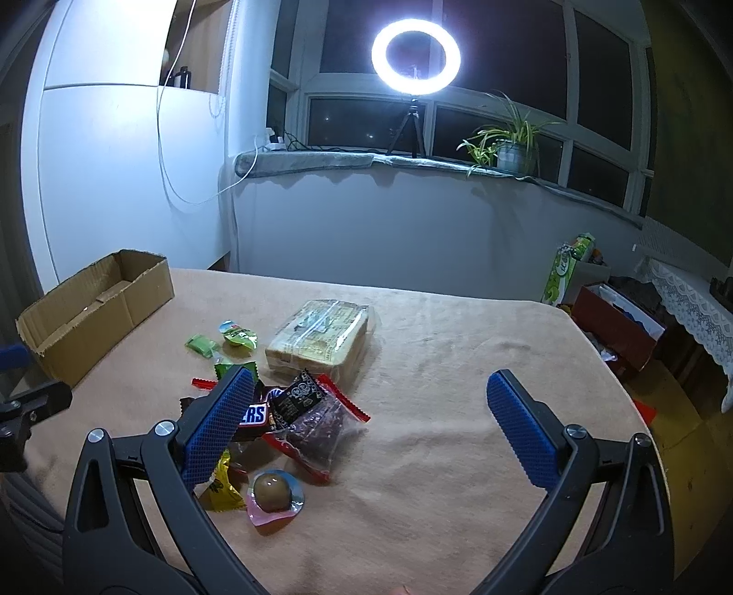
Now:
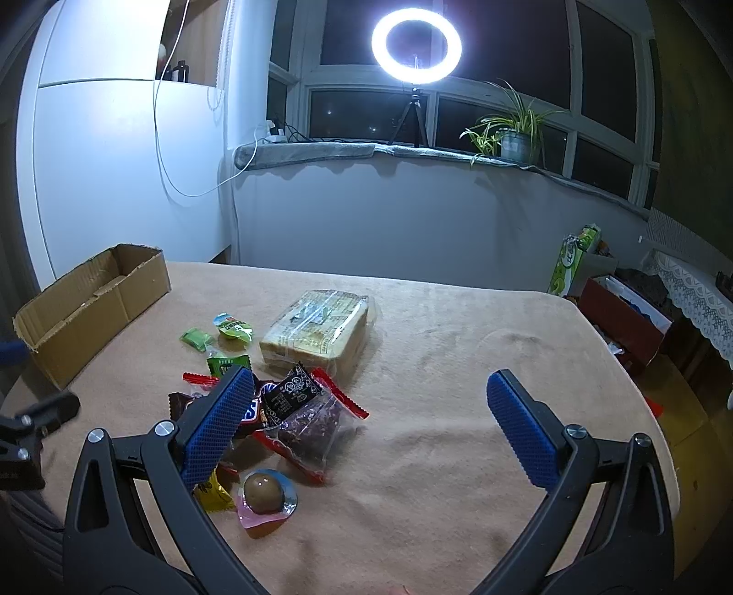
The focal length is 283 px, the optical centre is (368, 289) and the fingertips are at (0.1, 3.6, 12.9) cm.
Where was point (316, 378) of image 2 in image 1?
[321, 384]
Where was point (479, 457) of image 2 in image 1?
[472, 457]
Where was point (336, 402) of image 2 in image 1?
[340, 407]
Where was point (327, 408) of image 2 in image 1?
[332, 412]
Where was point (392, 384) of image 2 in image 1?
[391, 389]
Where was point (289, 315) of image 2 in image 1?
[293, 324]
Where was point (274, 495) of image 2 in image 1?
[282, 493]
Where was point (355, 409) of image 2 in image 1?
[357, 413]
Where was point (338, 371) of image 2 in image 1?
[341, 377]
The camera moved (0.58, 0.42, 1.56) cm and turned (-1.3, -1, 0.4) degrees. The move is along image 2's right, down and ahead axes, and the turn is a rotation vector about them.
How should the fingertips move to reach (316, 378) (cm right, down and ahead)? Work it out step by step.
Same point in image 1: (321, 384)
Lens distortion: small
Without the rotation = (321, 384) rotated by (1.3, 1, -0.4) degrees = (327, 377)
Parallax in x = 327 - 316 = 11 px
Pixels from centre = 327 - 368 = -41 px
Depth = (focal length * move right - pixels from centre * move ahead) / parallax = (283 * 0.58 - (-41) * 1.56) / 11 = (164.14 - (-63.96)) / 11 = 228.1 / 11 = 20.7 cm
Right of the camera ~ -4.0 cm
Down from the camera ~ 6.9 cm
From the fingertips = (right, down, depth) - fingertips = (-4.0, 6.9, 20.7) - (0.1, 3.6, 12.9) = (-4.1, 3.3, 7.8) cm
Would closing now pinch that exact spot? no
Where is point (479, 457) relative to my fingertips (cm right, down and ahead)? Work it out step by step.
Same point in image 1: (472, 457)
Lens distortion: too large to triangulate
Estimated depth ~ 17.8 cm
Right of the camera ~ 8.6 cm
Down from the camera ~ 13.0 cm
From the fingertips = (right, down, depth) - fingertips = (8.6, 13.0, 17.8) - (0.1, 3.6, 12.9) = (8.5, 9.4, 4.9) cm
Would closing now pinch that exact spot? no
